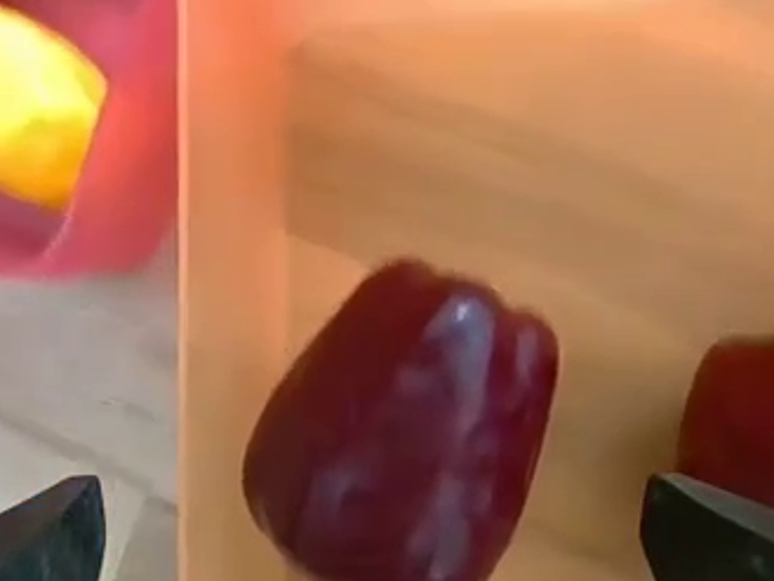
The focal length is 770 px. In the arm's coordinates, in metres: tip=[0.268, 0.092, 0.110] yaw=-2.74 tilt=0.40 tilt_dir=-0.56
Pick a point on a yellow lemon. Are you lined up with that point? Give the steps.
Yellow lemon: at (3, 81)
Where the gripper would land: (430, 456)
Error right in the image ≈ -0.115 m
Error up in the image ≈ 0.095 m
Image right, in the arm's axes = (cos(yaw), sin(yaw)) = (cos(-2.74), sin(-2.74)) = (-0.920, -0.391)
Image up, in the arm's axes = (-sin(yaw), cos(yaw)) = (0.391, -0.920)
Move = error right * image right + error up * image up = -0.115 * (-0.920, -0.391) + 0.095 * (0.391, -0.920) = (0.143, -0.042) m
Target = tip + move = (0.268, 0.092) + (0.143, -0.042) = (0.411, 0.050) m
Length of the move = sqrt(0.143^2 + (-0.042)^2) = 0.149 m
Lined up (within 0.02 m)? 0.149 >= 0.02, so no
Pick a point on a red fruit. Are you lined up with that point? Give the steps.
Red fruit: at (394, 445)
Where the gripper would land: (430, 456)
Error right in the image ≈ -0.008 m
Error up in the image ≈ 0.002 m
Image right, in the arm's axes = (cos(yaw), sin(yaw)) = (cos(-2.74), sin(-2.74)) = (-0.920, -0.391)
Image up, in the arm's axes = (-sin(yaw), cos(yaw)) = (0.391, -0.920)
Move = error right * image right + error up * image up = -0.008 * (-0.920, -0.391) + 0.002 * (0.391, -0.920) = (0.008, 0.001) m
Target = tip + move = (0.268, 0.092) + (0.008, 0.001) = (0.276, 0.093) m
Length of the move = sqrt(0.008^2 + 0.001^2) = 0.008 m
Lined up (within 0.02 m)? 0.008 < 0.02, so yes
